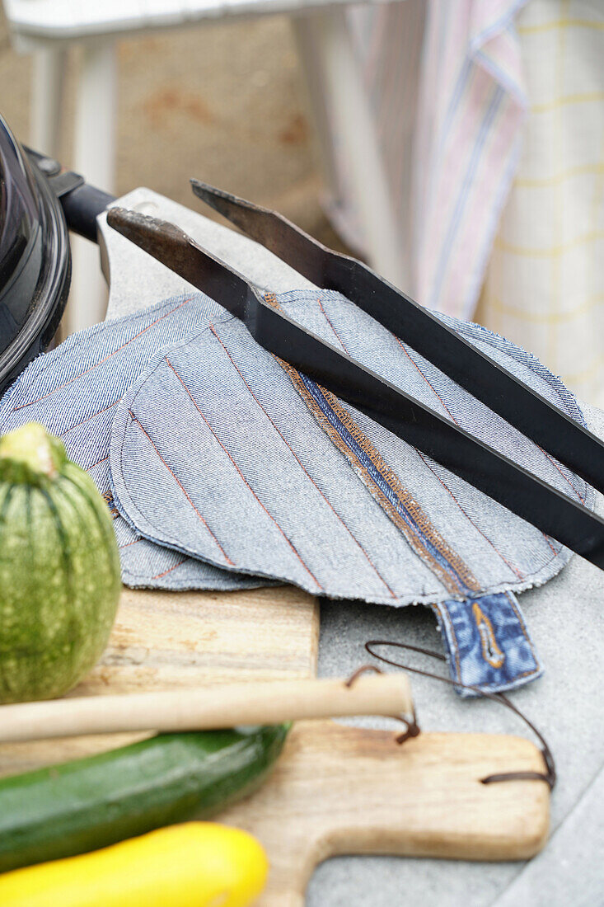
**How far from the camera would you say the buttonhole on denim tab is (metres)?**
0.513

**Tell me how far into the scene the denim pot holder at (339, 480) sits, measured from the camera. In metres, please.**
0.567

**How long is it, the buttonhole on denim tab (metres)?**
0.028

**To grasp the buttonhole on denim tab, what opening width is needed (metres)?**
0.006

